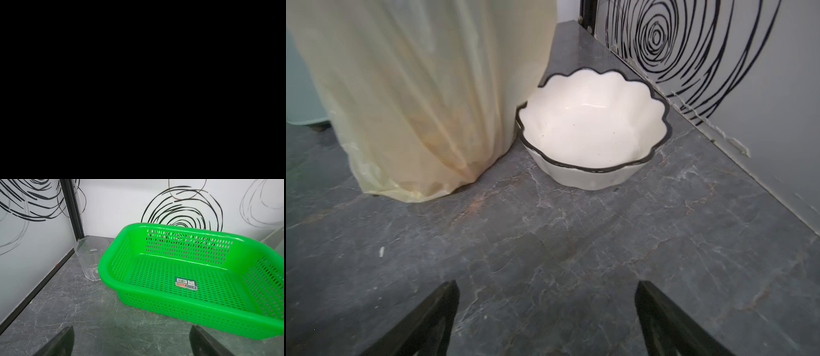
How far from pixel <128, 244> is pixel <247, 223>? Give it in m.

Around 0.449 m.

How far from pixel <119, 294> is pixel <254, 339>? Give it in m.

Around 0.272 m.

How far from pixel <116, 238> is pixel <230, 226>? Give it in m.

Around 0.444 m.

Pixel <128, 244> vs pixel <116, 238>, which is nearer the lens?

Pixel <116, 238>.

